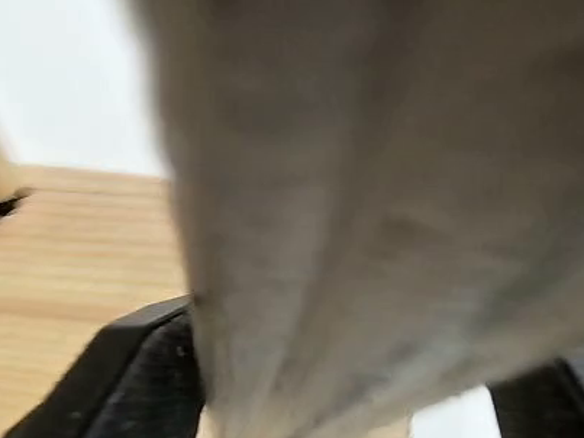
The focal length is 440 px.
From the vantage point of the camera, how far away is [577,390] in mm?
55

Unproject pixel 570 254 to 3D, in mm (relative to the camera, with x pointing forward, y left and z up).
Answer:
(43, -29, -4)

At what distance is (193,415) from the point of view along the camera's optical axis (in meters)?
0.08

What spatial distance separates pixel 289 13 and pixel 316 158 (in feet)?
0.04

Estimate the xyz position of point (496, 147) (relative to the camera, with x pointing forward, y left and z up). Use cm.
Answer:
(3.6, -1.7, 0.6)

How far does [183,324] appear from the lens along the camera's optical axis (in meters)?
0.08

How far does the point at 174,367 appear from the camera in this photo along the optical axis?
2.91 inches

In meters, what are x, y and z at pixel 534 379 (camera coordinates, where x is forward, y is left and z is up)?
(0.064, -0.038, -0.025)

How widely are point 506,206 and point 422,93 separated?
0.045ft

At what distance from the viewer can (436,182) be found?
39mm

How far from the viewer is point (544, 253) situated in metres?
0.04

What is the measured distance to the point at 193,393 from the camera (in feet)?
0.26

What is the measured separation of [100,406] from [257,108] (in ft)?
0.15

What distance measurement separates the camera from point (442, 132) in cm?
3.6

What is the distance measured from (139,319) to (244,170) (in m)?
0.05

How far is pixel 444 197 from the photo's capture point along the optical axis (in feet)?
0.13

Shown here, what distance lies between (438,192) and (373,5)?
0.02 meters
